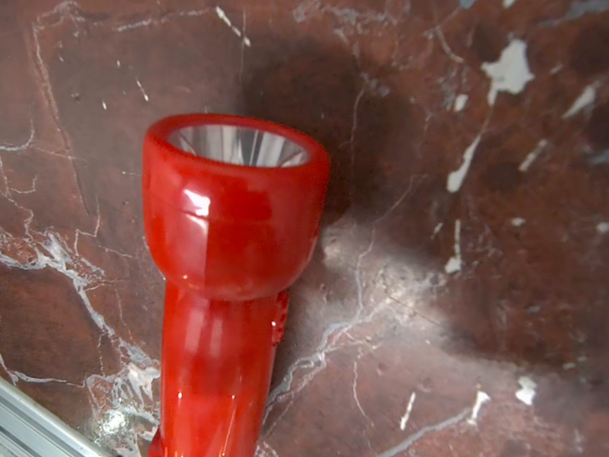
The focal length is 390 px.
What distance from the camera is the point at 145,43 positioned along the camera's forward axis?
0.410 feet

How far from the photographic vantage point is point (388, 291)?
0.401 ft

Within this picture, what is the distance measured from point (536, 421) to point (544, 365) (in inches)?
0.72

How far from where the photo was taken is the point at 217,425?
118 millimetres

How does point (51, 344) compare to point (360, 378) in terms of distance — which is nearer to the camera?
point (360, 378)

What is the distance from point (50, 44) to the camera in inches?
5.43

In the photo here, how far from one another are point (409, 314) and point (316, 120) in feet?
0.199

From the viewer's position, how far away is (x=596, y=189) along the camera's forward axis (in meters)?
0.098

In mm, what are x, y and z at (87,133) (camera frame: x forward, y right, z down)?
(144, -81, -33)

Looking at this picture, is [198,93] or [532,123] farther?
[198,93]

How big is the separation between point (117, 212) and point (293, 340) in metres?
0.082

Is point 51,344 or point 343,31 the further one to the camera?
point 51,344

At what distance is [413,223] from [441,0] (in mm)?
51

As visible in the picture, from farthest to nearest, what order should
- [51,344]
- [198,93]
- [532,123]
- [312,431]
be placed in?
[51,344] > [312,431] > [198,93] > [532,123]

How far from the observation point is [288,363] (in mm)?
144

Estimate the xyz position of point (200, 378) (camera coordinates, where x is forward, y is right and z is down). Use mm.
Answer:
(111, -31, 41)

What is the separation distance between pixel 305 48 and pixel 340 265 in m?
0.059

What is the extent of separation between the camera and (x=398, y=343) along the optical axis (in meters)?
0.126

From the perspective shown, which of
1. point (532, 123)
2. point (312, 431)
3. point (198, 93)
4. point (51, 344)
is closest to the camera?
point (532, 123)

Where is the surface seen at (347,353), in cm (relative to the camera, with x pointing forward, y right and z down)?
(13.4, 1.4, 4.0)

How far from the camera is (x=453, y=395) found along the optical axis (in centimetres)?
12.5

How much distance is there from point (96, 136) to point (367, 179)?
0.100 meters

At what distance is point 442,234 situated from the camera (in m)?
0.112
